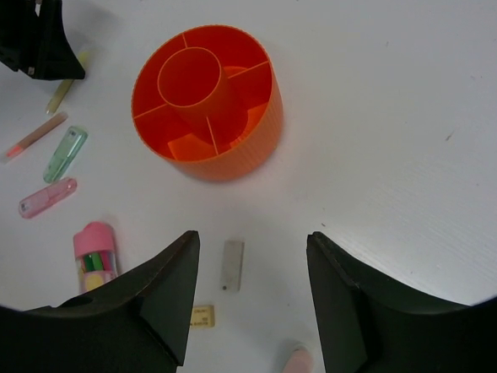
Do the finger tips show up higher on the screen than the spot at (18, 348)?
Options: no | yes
yes
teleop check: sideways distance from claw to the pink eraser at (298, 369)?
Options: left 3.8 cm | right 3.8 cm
right 3.8 cm
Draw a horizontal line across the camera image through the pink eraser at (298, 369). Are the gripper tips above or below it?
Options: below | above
above
